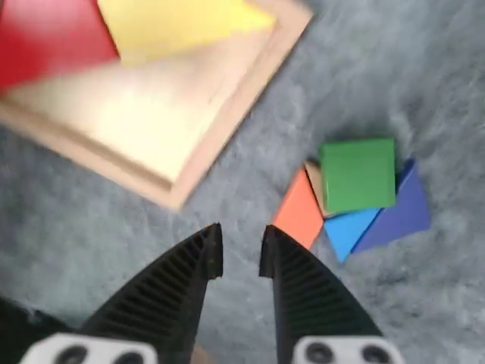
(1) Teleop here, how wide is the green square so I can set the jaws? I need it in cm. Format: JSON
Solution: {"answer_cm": 3.6}
